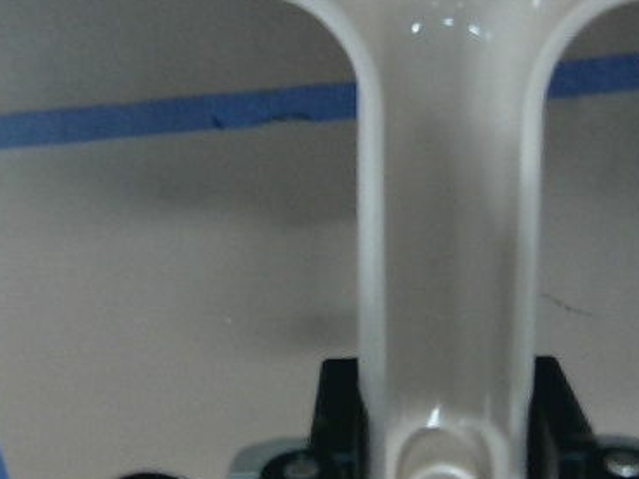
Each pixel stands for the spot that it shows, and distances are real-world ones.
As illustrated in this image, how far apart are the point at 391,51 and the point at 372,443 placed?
7.3 centimetres

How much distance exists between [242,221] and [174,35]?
0.179 ft

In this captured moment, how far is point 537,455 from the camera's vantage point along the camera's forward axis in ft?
0.432

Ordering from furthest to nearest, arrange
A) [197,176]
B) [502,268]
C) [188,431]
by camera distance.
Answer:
[188,431], [197,176], [502,268]

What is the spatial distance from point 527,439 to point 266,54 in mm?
128

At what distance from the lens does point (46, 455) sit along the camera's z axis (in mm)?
264

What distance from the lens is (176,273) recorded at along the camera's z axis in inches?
9.47

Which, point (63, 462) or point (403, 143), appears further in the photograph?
point (63, 462)

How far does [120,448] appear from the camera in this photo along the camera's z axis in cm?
26.1

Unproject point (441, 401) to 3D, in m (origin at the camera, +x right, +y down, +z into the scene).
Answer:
(0.024, 0.032, 0.156)

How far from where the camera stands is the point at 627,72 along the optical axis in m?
0.214

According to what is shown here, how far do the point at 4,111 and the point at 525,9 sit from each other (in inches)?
5.98

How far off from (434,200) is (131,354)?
132 millimetres

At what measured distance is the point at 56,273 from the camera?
0.244 metres

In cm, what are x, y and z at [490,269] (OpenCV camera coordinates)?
(3.3, 0.6, 15.2)

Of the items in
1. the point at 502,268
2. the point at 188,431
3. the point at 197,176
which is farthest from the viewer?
the point at 188,431

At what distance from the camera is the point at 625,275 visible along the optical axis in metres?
0.230

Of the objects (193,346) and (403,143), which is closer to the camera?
(403,143)

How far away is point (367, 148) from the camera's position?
5.73 inches

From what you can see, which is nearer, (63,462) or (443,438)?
(443,438)

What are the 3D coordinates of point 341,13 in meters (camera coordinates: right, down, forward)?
(0.004, -0.041, 0.144)

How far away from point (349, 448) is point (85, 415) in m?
0.158

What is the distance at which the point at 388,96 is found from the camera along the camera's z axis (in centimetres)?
15.2
